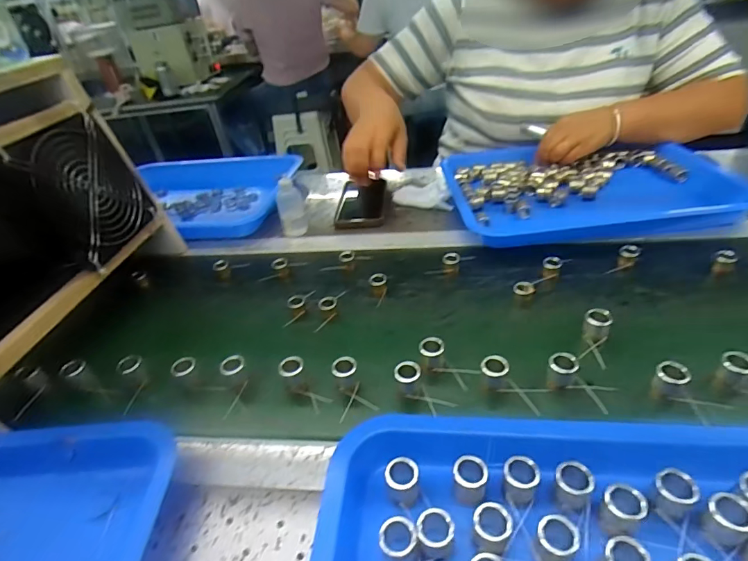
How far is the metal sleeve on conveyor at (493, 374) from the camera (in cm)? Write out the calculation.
Endpoints: (495, 354), (495, 390)
True span ≈ 3.2 cm
Apparent span = 390 - 354 = 36 px
Focal length ≈ 430 px
Depth = focal length × true span / apparent span = 430 × 3.2 / 36 = 38.2 cm
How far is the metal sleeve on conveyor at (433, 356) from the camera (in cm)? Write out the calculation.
Endpoints: (431, 336), (431, 372)
True span ≈ 3.4 cm
Apparent span = 372 - 336 = 36 px
Depth = focal length × true span / apparent span = 430 × 3.4 / 36 = 40.6 cm
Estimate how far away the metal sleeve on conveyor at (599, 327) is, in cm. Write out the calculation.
Endpoints: (595, 308), (595, 343)
True span ≈ 3.4 cm
Apparent span = 343 - 308 = 35 px
Depth = focal length × true span / apparent span = 430 × 3.4 / 35 = 41.8 cm
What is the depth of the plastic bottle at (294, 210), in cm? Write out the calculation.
Endpoints: (287, 177), (295, 237)
True span ≈ 8.9 cm
Apparent span = √((295 - 287)² + (237 - 177)²) = 61 px
Depth = focal length × true span / apparent span = 430 × 8.9 / 61 = 62.7 cm
